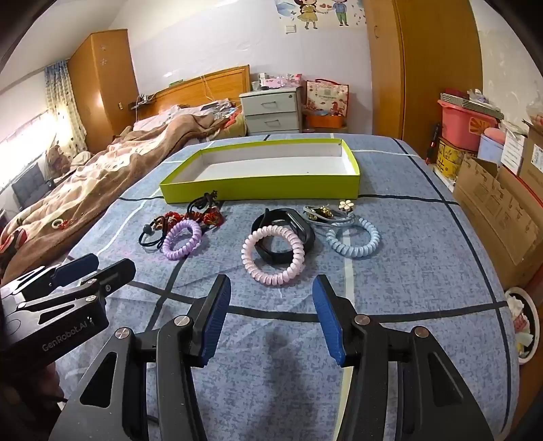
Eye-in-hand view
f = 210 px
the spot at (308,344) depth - 0.122 metres.
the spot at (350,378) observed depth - 0.098 metres.
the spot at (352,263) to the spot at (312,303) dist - 0.054 metres.
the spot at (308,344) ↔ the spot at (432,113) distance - 1.202 metres.
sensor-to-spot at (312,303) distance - 0.146 metres.
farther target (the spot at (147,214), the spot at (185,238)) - The spot at (147,214).
